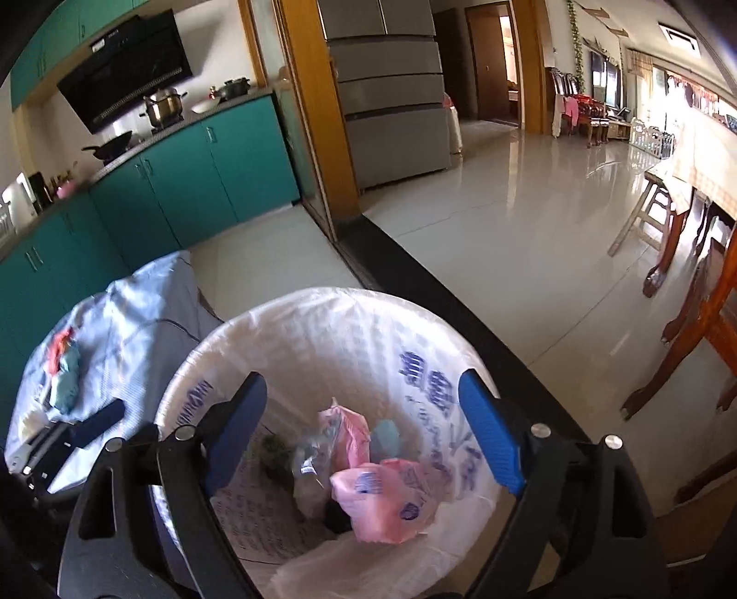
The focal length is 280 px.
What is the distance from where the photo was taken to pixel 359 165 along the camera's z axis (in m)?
1.54

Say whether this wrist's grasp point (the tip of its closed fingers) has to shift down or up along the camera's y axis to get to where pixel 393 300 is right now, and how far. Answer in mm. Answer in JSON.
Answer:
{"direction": "up", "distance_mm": 35}

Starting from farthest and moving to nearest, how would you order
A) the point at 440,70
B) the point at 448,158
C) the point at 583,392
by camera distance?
the point at 448,158 → the point at 440,70 → the point at 583,392

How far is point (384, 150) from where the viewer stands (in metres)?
1.54

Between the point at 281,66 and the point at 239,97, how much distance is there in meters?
0.34

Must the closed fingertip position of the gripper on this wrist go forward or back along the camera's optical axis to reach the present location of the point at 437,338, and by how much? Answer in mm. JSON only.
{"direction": "forward", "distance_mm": 93}

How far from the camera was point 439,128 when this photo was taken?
157.6cm

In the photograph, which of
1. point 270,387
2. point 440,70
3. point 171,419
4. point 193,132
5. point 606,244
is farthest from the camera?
point 440,70

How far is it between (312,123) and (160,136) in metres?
0.93

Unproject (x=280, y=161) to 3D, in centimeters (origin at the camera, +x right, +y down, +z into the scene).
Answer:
(-50.4, -82.1, 150.5)

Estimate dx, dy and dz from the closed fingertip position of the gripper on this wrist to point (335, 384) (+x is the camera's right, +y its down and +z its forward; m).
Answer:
(-0.037, 0.067, 0.207)

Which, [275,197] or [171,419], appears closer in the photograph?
[171,419]

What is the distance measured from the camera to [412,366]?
25.8cm

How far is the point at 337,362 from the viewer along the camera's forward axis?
31.8 cm

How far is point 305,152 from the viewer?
1157 millimetres

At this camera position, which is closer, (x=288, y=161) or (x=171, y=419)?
(x=171, y=419)

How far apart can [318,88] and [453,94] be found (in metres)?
3.92

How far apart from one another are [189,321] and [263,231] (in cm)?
131.5

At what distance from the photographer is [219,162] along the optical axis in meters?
1.34

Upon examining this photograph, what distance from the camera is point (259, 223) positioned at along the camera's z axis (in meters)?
1.63

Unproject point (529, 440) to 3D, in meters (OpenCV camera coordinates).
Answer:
(0.047, 0.041, 0.064)

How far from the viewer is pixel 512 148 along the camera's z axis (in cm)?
221.1

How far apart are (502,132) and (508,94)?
1.58 metres

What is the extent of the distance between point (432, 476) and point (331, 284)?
2.994 ft

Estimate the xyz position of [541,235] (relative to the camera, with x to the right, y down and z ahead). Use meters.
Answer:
(0.824, -0.296, 1.123)

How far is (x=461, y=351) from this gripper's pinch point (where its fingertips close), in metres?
0.10

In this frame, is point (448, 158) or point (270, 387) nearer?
point (270, 387)
